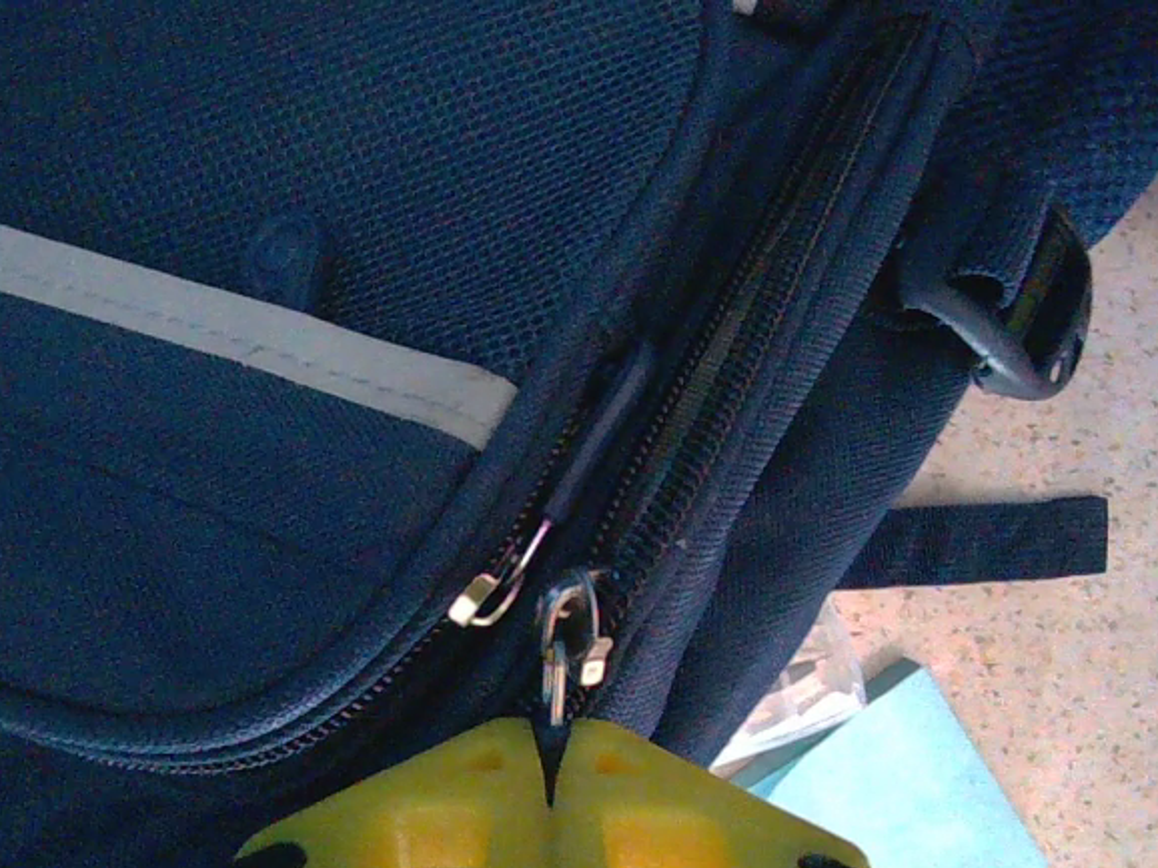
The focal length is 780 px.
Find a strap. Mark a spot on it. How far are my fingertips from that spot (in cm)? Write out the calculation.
Where the fingertips would meet: pixel (549, 766), depth ≈ 9.3 cm
Strap: pixel (1044, 540), depth ≈ 24.8 cm
Ahead = object depth − fingertip depth = 24.8 − 9.3 = 15.5 cm
Right of the fingertips ≈ 16.1 cm
Down from the fingertips ≈ -1.5 cm
Distance = √(ahead² + right² + down²) = √(15.5² + 16.1² + (-1.5)²) = 22.4 cm
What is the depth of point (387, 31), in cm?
12.0
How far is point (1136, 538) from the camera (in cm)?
25.1
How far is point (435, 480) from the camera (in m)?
0.103
